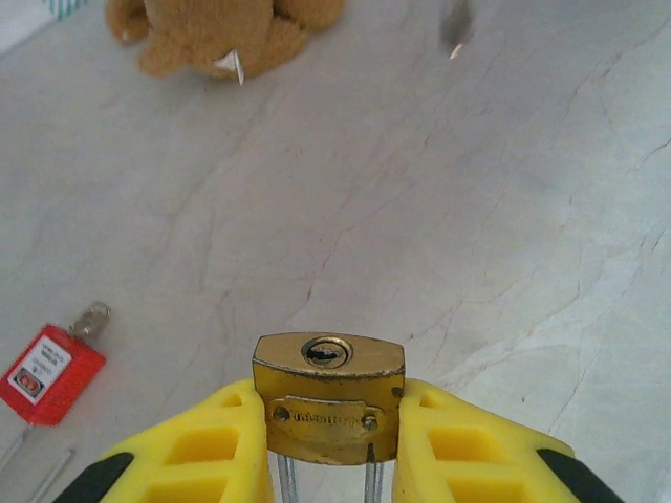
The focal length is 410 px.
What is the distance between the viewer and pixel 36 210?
328 mm

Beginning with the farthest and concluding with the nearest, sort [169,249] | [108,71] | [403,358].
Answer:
1. [108,71]
2. [169,249]
3. [403,358]

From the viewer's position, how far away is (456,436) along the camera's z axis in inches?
2.79

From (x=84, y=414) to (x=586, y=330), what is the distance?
28.5 centimetres

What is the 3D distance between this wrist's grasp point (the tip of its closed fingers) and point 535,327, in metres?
0.169

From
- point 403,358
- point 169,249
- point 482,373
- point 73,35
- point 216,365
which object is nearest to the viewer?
point 403,358

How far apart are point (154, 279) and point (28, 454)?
119 mm

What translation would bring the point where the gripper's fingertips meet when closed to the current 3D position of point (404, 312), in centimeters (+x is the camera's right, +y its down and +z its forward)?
(4.2, -0.1, 14.4)

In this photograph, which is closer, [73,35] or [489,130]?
[489,130]

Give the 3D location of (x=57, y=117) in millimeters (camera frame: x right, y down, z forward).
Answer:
(-256, -127, 382)

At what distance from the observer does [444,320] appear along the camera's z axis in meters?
0.231

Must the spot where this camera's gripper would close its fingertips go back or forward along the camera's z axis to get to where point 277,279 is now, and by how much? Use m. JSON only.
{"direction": "forward", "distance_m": 0.168}

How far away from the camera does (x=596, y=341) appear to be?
0.212 m

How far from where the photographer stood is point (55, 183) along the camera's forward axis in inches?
13.34

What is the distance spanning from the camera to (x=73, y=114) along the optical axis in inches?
14.99

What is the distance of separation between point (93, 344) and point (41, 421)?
50 mm

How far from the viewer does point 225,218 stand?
291mm

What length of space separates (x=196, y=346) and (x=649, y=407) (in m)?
0.239

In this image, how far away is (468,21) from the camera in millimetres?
352

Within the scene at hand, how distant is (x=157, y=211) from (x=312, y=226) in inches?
4.77

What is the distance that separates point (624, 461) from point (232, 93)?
36.2cm

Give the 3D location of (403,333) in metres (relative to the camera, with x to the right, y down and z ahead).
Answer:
(0.041, 0.045, 0.231)

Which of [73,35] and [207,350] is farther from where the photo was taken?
[73,35]

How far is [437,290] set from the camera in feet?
0.786

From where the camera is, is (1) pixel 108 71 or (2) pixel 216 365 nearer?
(2) pixel 216 365

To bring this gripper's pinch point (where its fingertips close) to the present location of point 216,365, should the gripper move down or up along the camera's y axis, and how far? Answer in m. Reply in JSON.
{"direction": "down", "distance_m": 0.030}

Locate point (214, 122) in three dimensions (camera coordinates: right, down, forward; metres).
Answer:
(-0.096, -0.109, 0.342)
